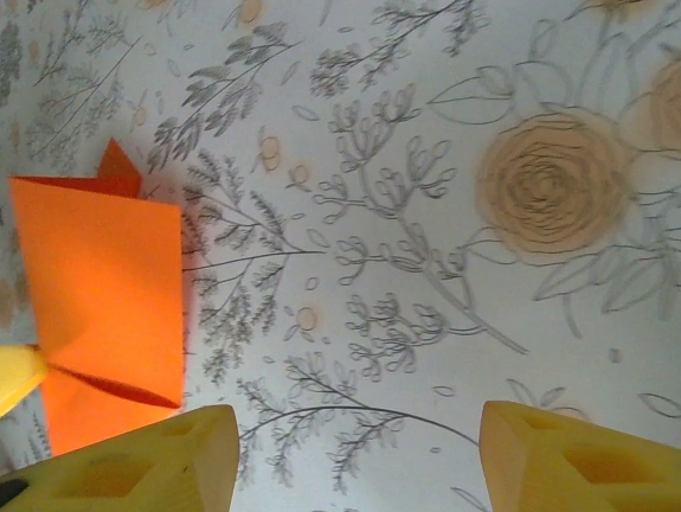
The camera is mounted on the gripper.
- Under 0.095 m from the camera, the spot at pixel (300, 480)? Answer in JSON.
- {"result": false}
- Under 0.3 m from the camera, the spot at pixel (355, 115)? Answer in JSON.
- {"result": true}
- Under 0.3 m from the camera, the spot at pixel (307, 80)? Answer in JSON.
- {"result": true}
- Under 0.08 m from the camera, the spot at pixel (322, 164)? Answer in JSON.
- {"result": false}
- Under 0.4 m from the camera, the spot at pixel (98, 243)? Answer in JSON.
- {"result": true}
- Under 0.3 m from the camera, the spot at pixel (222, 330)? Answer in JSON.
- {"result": true}
